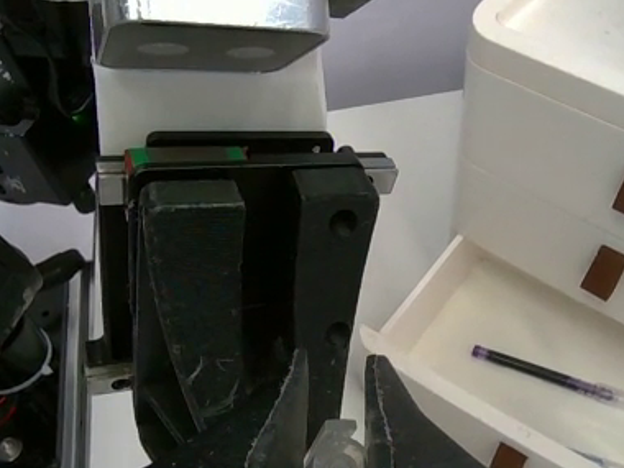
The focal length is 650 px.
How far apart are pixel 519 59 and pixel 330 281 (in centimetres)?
26.1

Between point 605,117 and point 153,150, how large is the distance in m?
0.283

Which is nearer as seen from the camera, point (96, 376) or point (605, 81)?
point (96, 376)

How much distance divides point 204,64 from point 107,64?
0.021m

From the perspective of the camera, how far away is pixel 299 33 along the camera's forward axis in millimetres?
125

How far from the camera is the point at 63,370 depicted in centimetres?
54.0

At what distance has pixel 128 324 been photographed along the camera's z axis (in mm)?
201

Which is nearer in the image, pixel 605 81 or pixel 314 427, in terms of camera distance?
pixel 314 427

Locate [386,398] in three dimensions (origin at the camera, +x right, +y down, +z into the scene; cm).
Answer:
(1.3, 2.9, 11.0)

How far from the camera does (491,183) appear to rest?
1.466ft

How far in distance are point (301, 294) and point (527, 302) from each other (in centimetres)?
41.8

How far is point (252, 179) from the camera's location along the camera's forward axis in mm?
163

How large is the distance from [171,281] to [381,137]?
0.585m

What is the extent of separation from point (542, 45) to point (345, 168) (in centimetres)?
25.6

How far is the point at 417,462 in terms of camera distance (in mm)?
81

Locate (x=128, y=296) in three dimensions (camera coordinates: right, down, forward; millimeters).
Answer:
(-54, 19, 194)

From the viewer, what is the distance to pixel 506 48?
14.78 inches

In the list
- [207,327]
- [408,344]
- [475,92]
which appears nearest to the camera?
[207,327]

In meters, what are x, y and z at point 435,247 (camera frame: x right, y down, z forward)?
(0.117, 0.013, 0.603)

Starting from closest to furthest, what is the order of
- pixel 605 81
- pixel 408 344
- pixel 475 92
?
pixel 605 81 → pixel 475 92 → pixel 408 344

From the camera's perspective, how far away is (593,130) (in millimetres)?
364

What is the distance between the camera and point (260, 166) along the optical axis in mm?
162

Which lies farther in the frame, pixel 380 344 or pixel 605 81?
pixel 380 344
